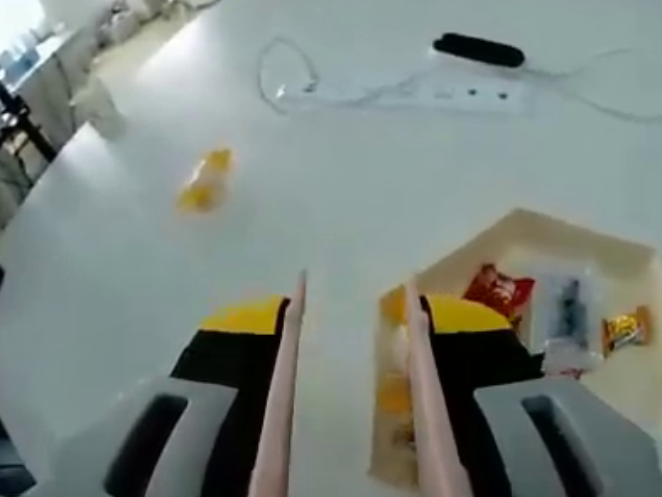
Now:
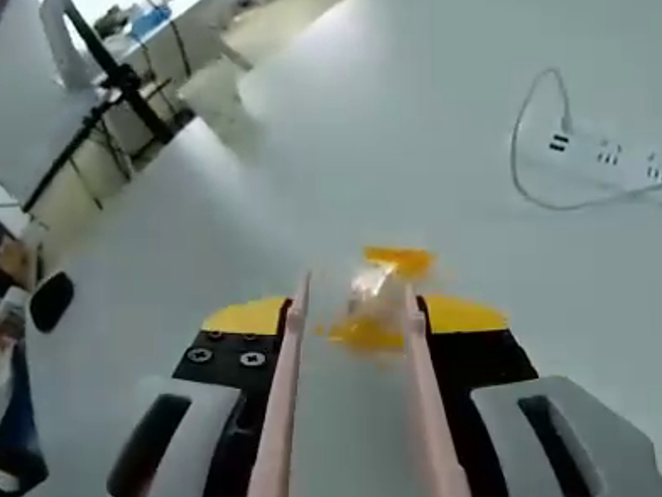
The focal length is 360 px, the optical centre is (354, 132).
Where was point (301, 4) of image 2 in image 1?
[154, 39]
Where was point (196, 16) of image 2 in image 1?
[62, 57]
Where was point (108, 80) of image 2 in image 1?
[6, 109]
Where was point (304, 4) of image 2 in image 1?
[157, 38]
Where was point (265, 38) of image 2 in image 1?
[124, 76]
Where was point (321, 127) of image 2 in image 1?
[171, 110]
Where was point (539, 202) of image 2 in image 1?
[297, 118]
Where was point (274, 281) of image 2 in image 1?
[149, 197]
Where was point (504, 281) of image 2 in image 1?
[275, 159]
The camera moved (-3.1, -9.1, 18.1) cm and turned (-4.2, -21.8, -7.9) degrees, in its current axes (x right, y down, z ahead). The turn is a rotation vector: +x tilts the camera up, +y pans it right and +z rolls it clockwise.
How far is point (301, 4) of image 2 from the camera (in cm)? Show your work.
Match in image 1: (154, 39)
Lens distortion: too large to triangulate
Estimated depth ≈ 342.0 cm
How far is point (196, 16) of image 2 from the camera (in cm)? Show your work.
Match in image 1: (62, 57)
Lens distortion: too large to triangulate
Estimated depth ≈ 190.6 cm
